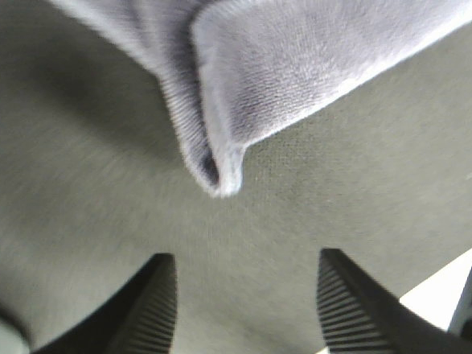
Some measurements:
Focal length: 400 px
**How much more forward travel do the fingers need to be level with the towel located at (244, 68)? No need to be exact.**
6cm.

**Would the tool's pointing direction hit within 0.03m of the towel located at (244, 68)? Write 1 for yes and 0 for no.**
0

